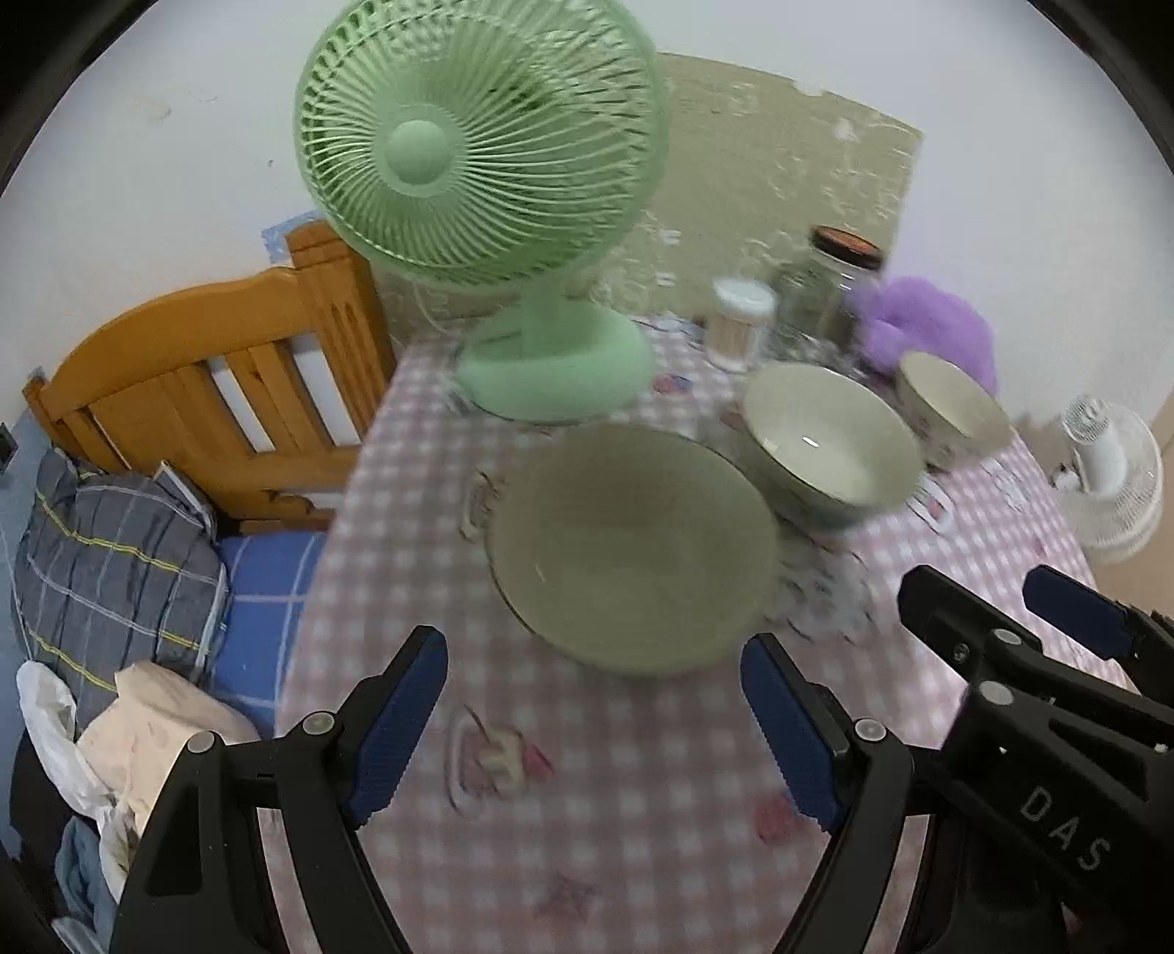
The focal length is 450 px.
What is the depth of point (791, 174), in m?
0.307
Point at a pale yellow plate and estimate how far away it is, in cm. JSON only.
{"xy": [629, 544], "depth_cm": 22.6}
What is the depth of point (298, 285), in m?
0.344
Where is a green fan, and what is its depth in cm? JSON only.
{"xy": [478, 144], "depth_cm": 14.3}
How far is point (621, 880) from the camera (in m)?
0.156
